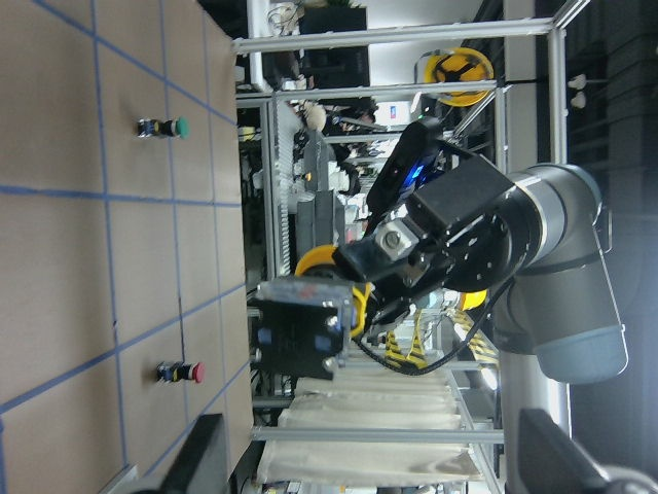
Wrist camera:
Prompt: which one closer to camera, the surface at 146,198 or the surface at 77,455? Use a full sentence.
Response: Between the surface at 77,455 and the surface at 146,198, the nearer to the camera turns out to be the surface at 77,455.

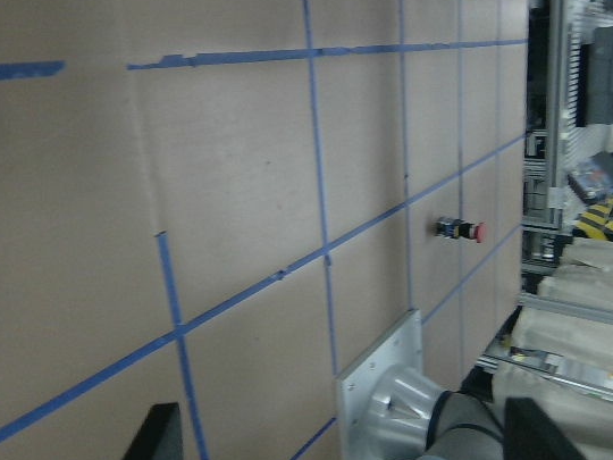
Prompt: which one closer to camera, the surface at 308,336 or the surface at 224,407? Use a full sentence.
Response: Between the surface at 224,407 and the surface at 308,336, the nearer to the camera turns out to be the surface at 224,407.

